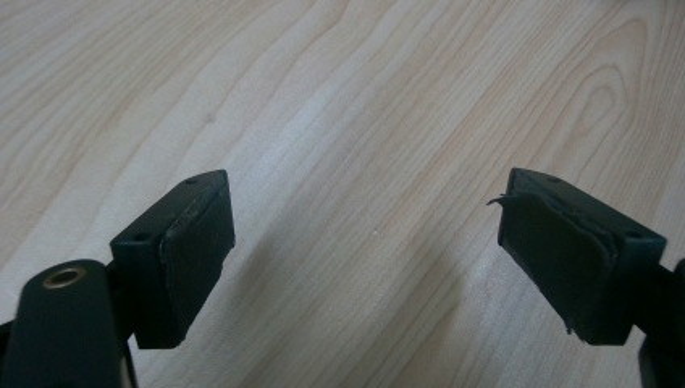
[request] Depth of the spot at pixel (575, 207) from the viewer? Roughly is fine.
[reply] Roughly 3in from the viewpoint.
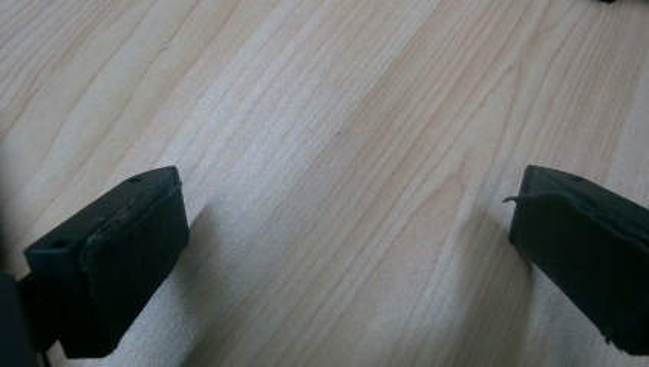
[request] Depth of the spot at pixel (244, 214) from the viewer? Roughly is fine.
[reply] Roughly 4in from the viewpoint.
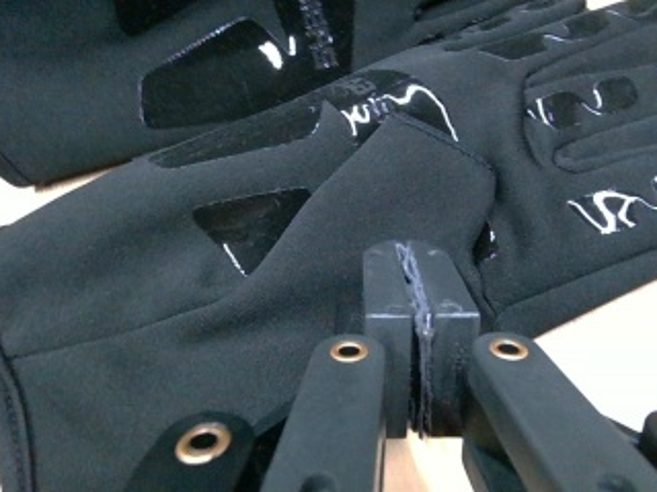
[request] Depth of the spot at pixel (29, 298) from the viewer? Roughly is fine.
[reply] Roughly 5in from the viewpoint.
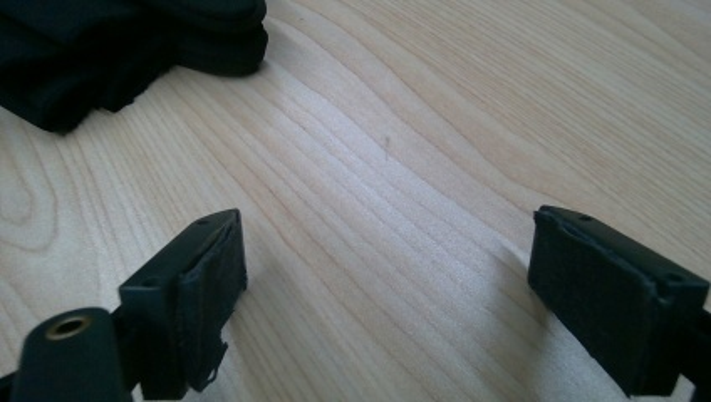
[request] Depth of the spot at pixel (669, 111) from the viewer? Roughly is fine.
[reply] Roughly 5in from the viewpoint.
